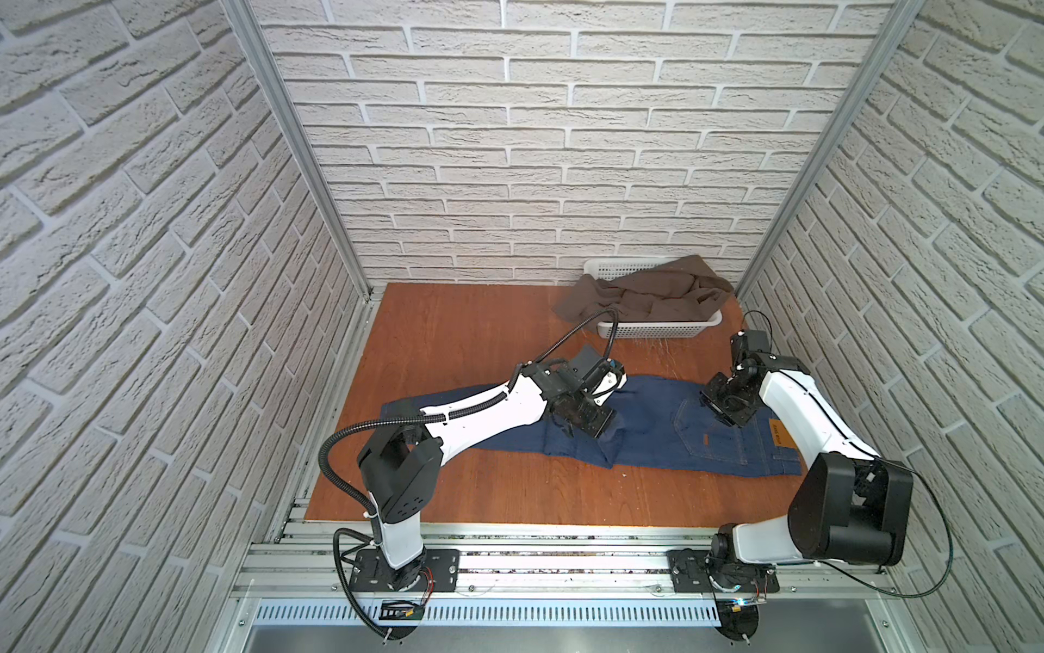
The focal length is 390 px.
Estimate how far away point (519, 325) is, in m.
1.159
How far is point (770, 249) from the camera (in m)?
1.122
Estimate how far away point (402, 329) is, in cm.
114.4
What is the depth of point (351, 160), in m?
0.954
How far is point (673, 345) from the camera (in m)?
1.121
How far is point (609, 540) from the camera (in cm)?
82.1
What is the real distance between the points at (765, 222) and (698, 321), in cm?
34.0
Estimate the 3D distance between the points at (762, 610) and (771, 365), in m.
0.474
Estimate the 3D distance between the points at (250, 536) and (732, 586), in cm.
93.0
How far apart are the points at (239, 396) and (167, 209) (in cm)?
33.8
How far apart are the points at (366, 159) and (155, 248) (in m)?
0.508
